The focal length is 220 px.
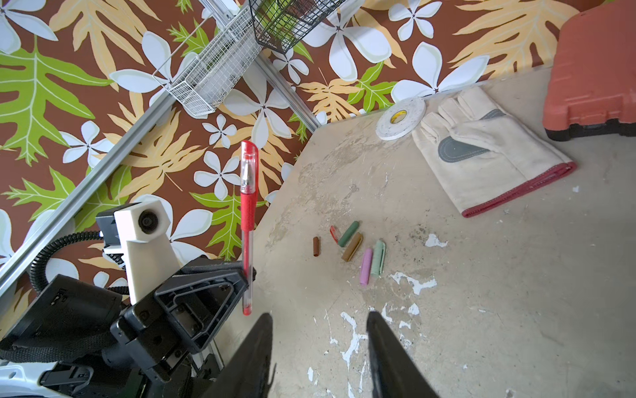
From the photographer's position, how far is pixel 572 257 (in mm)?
232

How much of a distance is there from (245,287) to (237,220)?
0.606m

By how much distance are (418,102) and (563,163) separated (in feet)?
1.021

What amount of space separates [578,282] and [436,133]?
284 millimetres

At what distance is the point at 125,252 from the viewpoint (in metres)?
0.196

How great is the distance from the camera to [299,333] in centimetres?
40.7

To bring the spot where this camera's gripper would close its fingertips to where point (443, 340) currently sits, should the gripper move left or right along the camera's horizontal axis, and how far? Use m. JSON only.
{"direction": "right", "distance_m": 0.152}

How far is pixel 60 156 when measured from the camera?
500mm

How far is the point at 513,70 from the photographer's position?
1.408 feet

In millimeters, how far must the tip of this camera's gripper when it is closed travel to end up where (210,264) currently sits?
155

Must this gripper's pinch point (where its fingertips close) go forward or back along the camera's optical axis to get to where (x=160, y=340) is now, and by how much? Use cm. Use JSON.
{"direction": "forward", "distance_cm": 9.3}

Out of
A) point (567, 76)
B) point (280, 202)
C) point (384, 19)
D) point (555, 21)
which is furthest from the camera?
point (280, 202)

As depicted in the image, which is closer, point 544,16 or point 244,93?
point 544,16

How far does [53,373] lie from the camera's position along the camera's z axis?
0.234 meters

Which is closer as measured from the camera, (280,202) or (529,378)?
(529,378)

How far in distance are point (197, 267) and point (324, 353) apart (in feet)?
0.835

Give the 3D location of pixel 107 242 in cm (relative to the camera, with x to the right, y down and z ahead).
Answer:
(-19.2, 3.7, 20.4)

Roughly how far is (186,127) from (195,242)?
1.044 ft

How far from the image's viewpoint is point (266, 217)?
0.744m

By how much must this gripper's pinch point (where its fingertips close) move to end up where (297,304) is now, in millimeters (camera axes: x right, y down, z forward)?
(-38, 148, 353)

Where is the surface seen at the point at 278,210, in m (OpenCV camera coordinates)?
(-0.122, 0.034, 0.715)

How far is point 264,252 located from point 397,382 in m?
0.606

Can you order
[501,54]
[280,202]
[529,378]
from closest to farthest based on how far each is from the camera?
[529,378], [501,54], [280,202]

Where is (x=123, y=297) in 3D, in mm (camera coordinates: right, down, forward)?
(-211, 101, 243)

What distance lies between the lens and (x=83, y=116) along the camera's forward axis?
517 mm

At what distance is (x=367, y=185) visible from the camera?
0.500 metres

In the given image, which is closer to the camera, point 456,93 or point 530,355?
point 530,355
